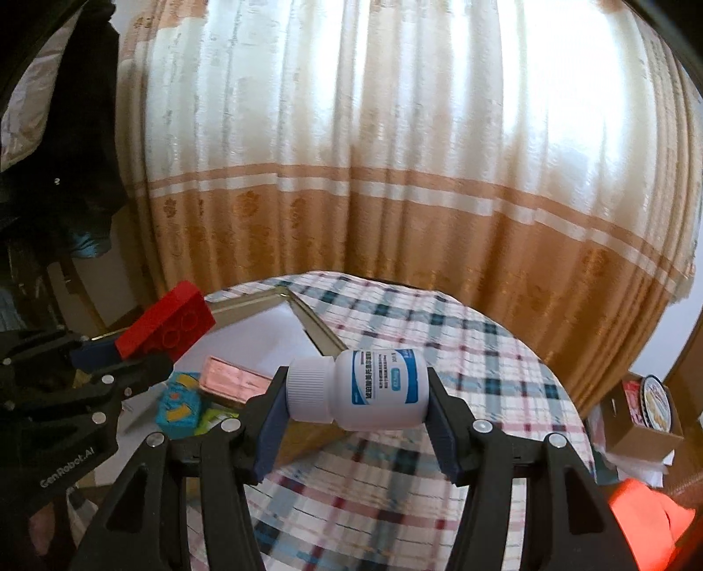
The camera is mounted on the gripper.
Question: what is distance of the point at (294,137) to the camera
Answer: ~530 mm.

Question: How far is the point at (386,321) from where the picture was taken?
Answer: ~369 mm.

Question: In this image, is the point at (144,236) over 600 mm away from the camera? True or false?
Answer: True.

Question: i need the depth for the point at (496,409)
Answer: ~241 mm.

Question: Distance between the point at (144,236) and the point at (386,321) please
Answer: ~1117 mm.

